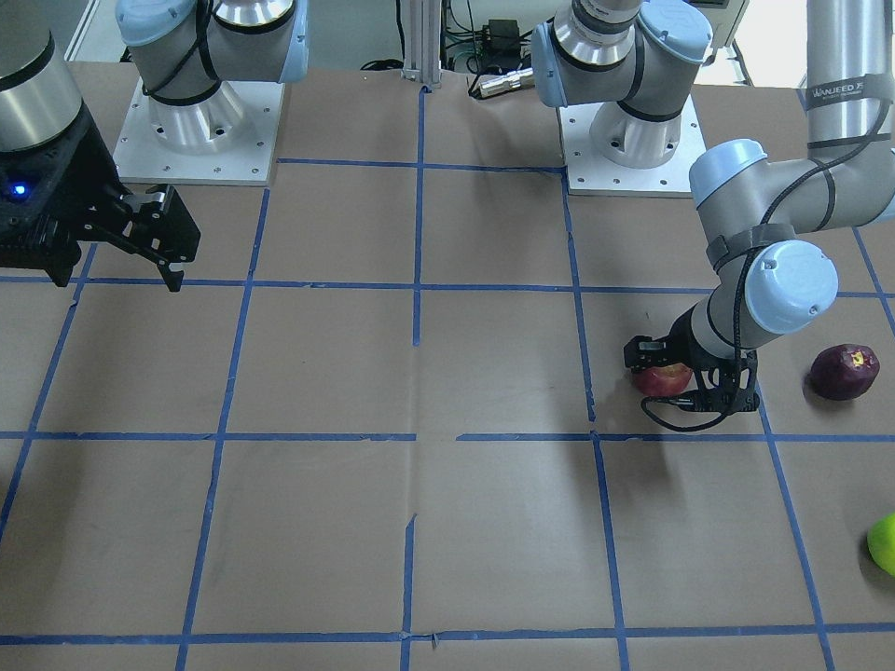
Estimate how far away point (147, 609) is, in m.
0.735
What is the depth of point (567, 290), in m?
0.985
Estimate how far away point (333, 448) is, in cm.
83.7
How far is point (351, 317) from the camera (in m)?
0.939
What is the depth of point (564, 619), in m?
0.748
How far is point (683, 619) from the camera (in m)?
0.755
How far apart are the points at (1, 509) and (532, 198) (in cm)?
84.8
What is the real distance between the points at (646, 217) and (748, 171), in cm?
43.8
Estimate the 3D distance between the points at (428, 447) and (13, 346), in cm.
58.8
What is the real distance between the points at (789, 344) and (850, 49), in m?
0.453
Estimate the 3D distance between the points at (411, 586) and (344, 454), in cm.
18.5
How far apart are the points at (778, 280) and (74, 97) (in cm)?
54.9
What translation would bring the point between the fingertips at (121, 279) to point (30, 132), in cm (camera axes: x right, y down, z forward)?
3.5, -7.0, -16.6
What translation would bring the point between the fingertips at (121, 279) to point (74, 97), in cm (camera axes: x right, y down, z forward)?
5.0, -9.7, -15.0
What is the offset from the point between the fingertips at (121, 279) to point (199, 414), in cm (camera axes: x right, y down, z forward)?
-6.2, 14.9, 30.9
